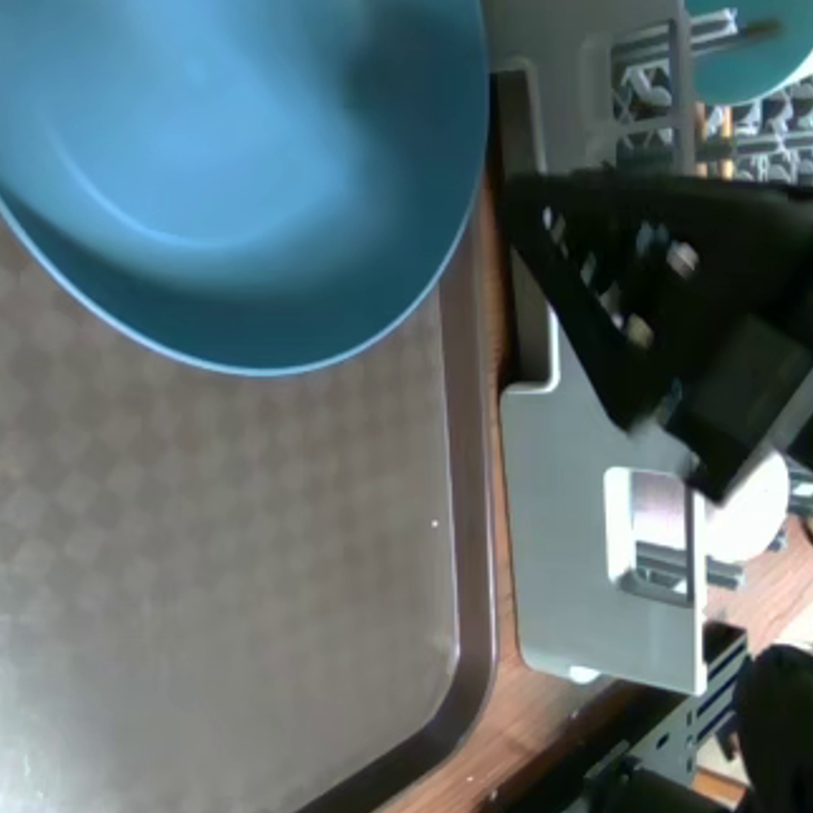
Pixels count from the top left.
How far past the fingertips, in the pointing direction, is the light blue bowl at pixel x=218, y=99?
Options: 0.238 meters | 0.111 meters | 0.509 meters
0.238 meters
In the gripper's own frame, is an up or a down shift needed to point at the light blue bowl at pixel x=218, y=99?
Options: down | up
up
